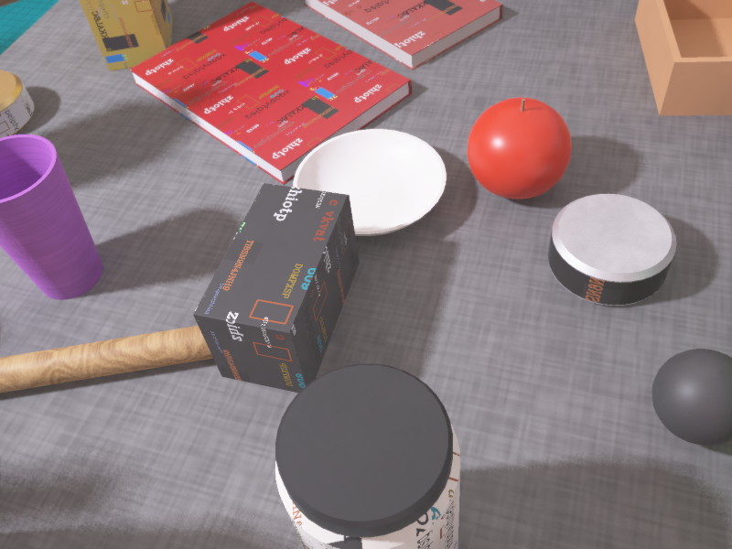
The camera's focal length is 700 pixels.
> Camera-to-bowl at (377, 177) range?
Around 60.3cm
> Please report the distance between the lens and the box at (281, 287).
Around 44.3cm
> I'm wondering how far the can at (611, 249) is from the bowl at (377, 177).
Around 20.8cm
> How much deeper does the point at (367, 188) sit in the image than the ball at (695, 396)?
Around 20.0cm
> What is the distance between the camera and the point at (79, 432)?
Around 47.5cm
> How much distance separates the camera from the can at (611, 249)?
Around 49.0cm
> Which is closer to the camera if you compare the point at (53, 354) and the point at (302, 109)?
The point at (53, 354)
> The point at (375, 157) and the point at (550, 167): which one is nearer to the camera?
The point at (550, 167)
